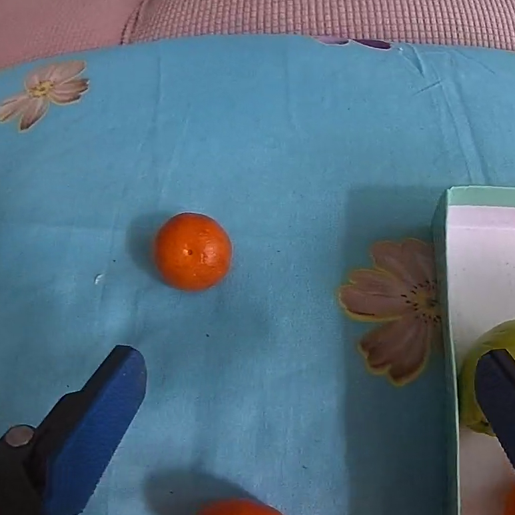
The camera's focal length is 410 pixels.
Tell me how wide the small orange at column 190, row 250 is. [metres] 0.035 m
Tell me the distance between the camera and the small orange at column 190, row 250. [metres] 0.170 m
